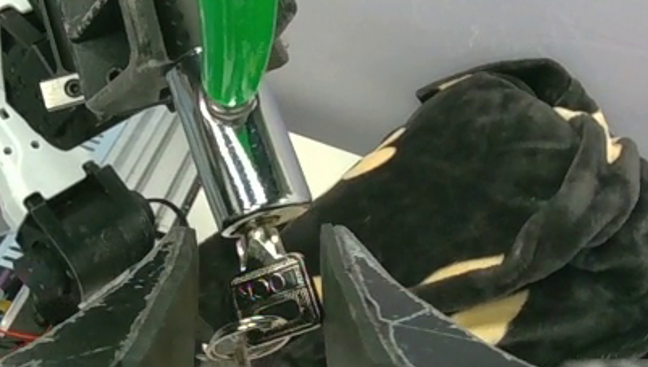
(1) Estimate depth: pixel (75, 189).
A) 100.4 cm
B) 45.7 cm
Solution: B
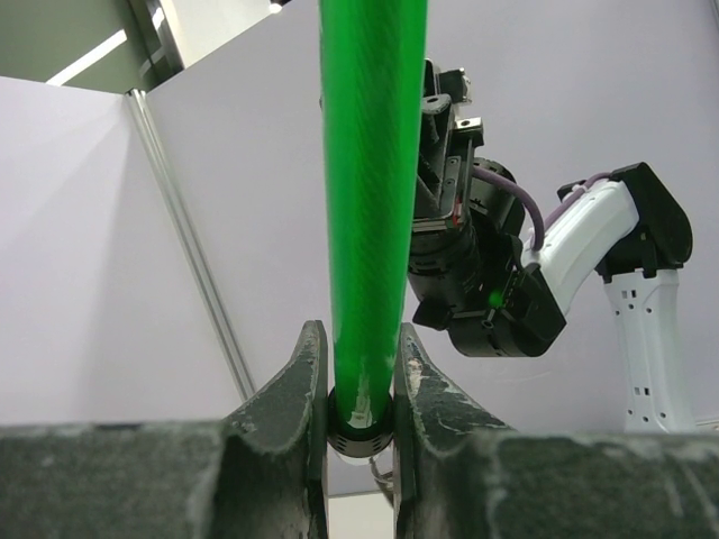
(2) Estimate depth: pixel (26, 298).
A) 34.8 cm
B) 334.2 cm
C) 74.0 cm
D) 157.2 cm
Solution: C
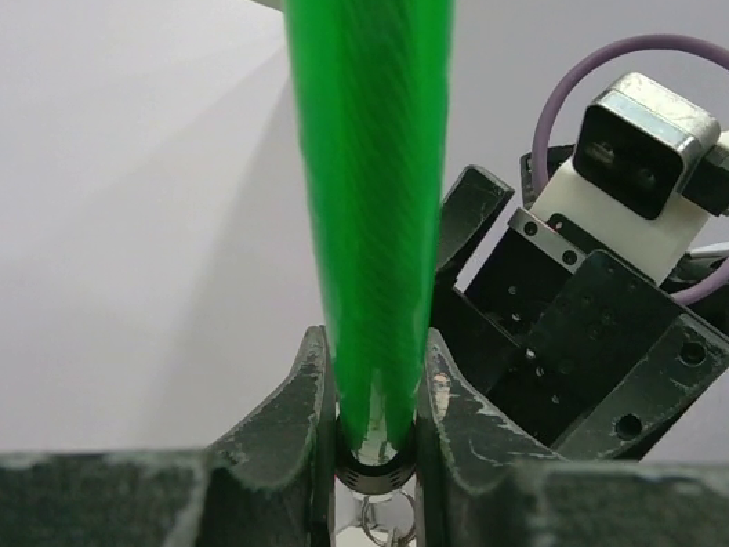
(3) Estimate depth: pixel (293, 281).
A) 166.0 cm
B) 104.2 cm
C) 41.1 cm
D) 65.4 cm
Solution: B
